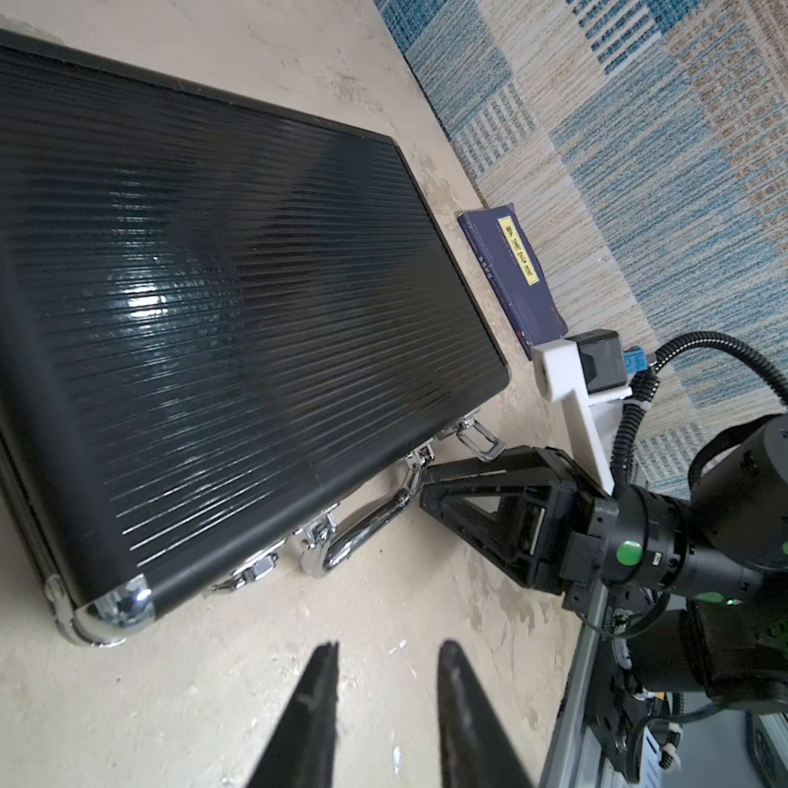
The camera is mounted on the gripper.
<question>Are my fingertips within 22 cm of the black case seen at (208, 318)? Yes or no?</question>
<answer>Yes.</answer>
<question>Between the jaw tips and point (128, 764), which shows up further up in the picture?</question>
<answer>The jaw tips.</answer>
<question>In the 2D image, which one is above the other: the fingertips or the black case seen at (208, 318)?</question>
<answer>The black case seen at (208, 318).</answer>
